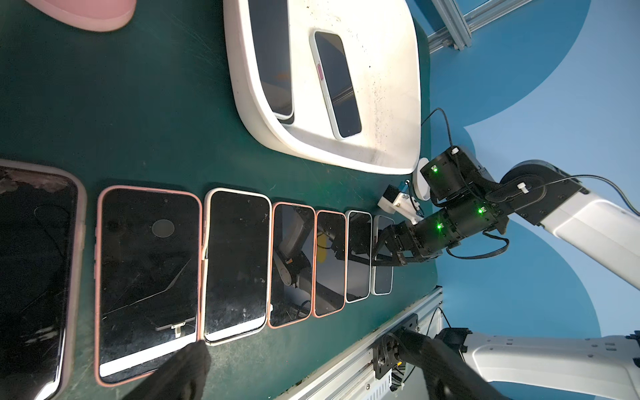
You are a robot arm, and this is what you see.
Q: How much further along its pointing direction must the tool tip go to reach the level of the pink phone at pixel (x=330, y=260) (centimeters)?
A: About 21.9cm
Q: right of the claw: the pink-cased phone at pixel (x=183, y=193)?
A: Nope
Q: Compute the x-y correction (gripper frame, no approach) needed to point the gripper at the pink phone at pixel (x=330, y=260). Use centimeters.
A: Right by 2.2cm and down by 13.3cm
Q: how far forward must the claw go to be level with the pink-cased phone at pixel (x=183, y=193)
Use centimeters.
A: About 13.3cm
